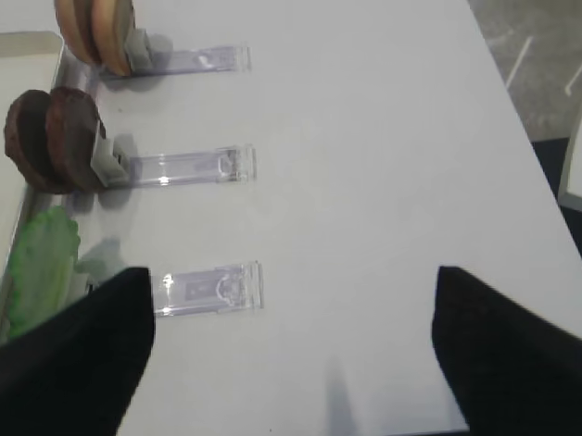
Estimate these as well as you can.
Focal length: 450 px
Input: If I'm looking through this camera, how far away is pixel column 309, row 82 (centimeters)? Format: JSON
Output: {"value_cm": 48.9}
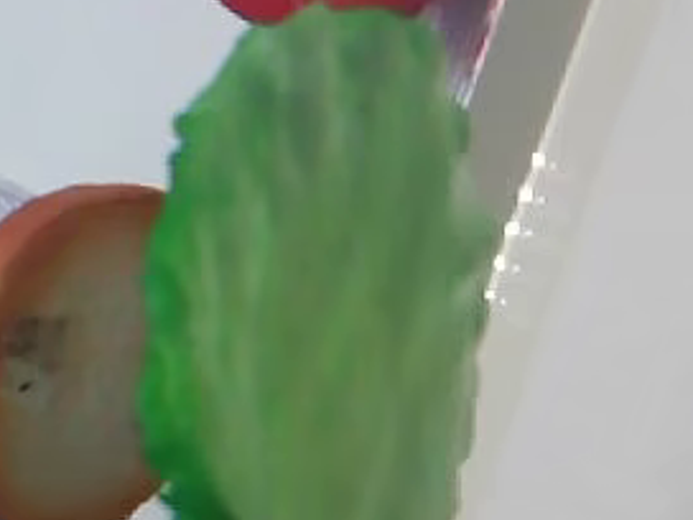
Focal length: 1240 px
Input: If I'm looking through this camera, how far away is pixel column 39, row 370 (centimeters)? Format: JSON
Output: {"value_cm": 28.1}
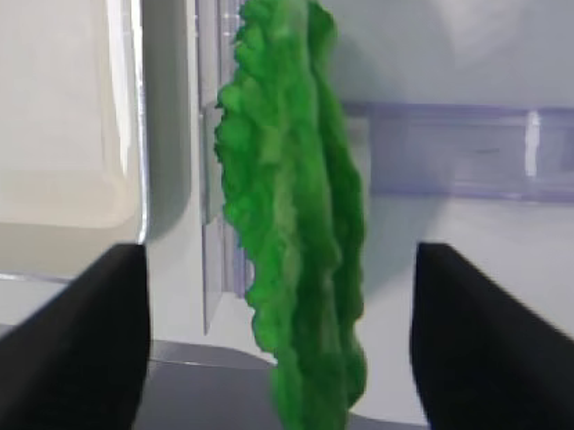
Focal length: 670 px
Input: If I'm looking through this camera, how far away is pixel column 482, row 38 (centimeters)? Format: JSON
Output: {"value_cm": 21.8}
